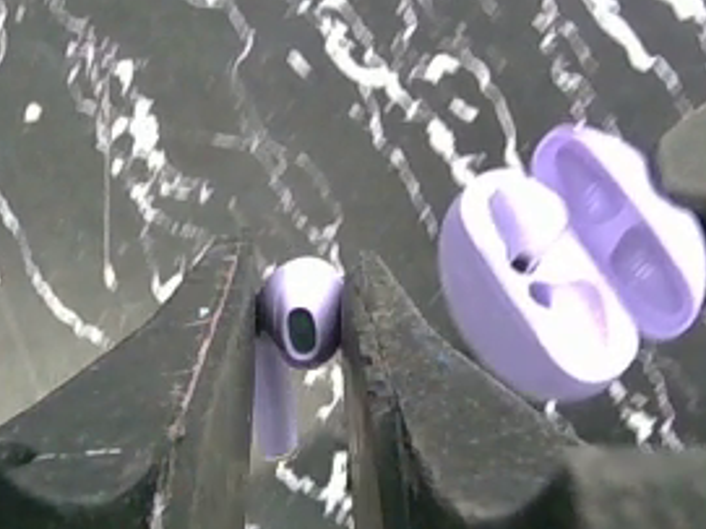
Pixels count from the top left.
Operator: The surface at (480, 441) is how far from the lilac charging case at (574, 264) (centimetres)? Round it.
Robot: 14 cm
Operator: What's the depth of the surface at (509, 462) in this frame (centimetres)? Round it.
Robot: 8 cm
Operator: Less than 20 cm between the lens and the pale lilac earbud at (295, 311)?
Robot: yes
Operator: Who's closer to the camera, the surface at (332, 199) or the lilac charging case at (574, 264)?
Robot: the lilac charging case at (574, 264)
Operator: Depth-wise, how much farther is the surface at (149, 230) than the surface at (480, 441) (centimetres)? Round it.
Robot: 24 cm
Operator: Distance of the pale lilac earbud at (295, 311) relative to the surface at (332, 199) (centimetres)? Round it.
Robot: 22 cm
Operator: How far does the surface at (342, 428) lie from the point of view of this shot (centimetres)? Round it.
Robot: 33 cm
